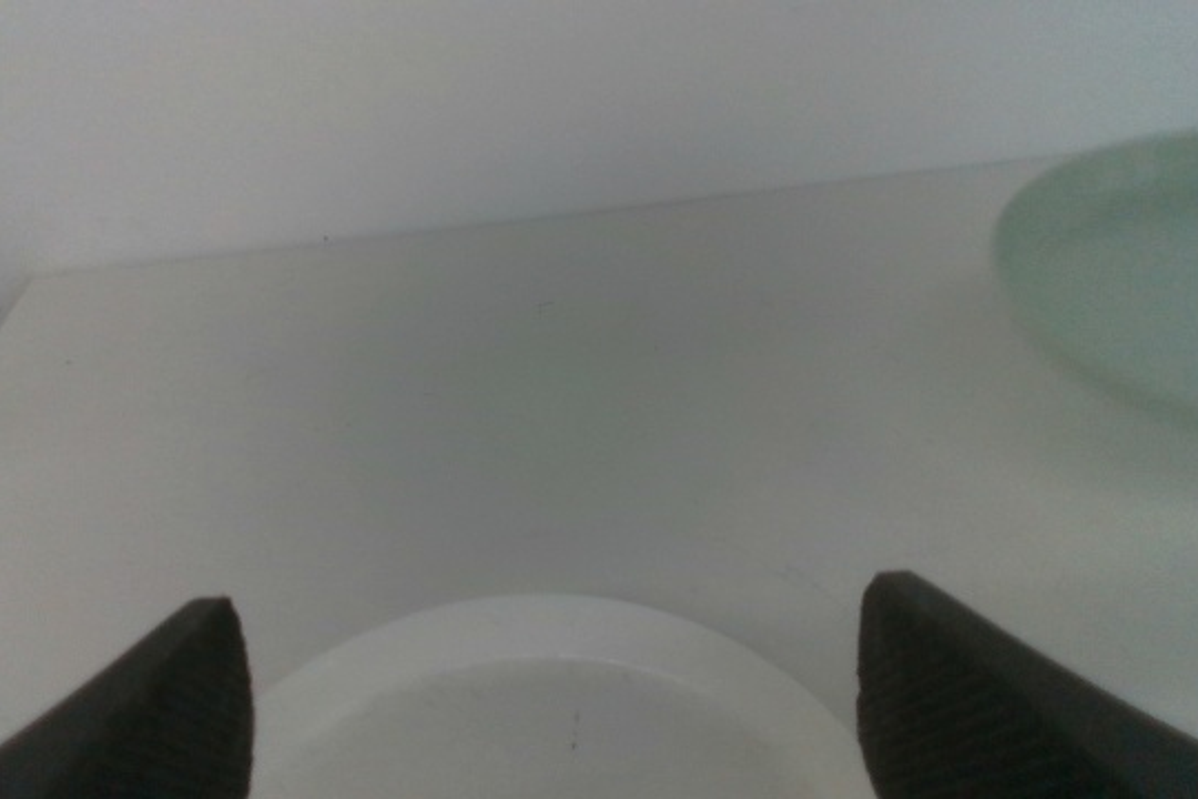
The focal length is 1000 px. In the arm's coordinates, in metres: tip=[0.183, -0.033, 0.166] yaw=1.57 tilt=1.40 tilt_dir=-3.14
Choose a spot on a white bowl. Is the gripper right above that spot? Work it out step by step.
White bowl: pixel (553, 711)
Going straight down, the gripper lands: below the picture
Offset right in the picture ~ 0.000 m
Offset up in the picture ~ 0.128 m
Picture right, in the arm's axes = (cos(yaw), sin(yaw)) = (cos(1.57), sin(1.57)) = (0.001, 1.000)
Picture up, in the arm's axes = (-sin(yaw), cos(yaw)) = (-1.000, 0.001)
Move = offset right * picture right + offset up * picture up = 0.000 * (0.001, 1.000) + 0.128 * (-1.000, 0.001) = (-0.128, 0.000) m
Goal = tip + move = (0.183, -0.033) + (-0.128, 0.000) = (0.055, -0.033) m
Distance to move = sqrt((-0.128)**2 + 0.000**2) = 0.128 m
Lined up (within 0.02 m)? 0.128 >= 0.02, so no
